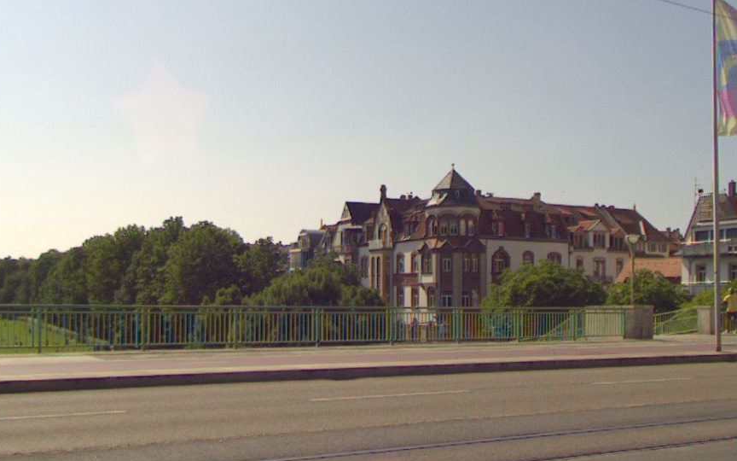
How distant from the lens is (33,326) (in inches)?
721

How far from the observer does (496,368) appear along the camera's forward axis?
17739 millimetres

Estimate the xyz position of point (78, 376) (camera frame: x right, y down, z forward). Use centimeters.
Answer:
(-490, 237, 1376)

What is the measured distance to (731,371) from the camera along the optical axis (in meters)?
17.2

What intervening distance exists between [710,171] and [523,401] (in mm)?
15637

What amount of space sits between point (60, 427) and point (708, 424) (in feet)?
23.3

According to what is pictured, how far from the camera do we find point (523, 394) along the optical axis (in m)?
12.5

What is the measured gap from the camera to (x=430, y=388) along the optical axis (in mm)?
13366

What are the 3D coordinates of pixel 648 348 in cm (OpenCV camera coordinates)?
(717, 296, 2207)

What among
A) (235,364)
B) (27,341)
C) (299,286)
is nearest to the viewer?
(235,364)

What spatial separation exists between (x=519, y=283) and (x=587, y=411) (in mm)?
65763

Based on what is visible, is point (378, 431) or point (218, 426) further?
point (218, 426)

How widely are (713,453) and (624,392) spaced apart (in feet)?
18.9

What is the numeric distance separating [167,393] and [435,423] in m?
4.89

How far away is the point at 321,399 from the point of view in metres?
11.6

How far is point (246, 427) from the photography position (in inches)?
326

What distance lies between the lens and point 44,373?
13447mm

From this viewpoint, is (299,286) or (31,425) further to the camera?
(299,286)

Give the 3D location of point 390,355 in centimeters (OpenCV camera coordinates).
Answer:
(45, 261, 1821)

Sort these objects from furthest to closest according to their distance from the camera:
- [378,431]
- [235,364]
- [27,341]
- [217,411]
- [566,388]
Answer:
[27,341], [235,364], [566,388], [217,411], [378,431]

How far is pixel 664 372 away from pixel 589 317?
601 inches

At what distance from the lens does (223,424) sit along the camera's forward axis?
9.23 metres

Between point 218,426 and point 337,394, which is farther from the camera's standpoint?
point 337,394
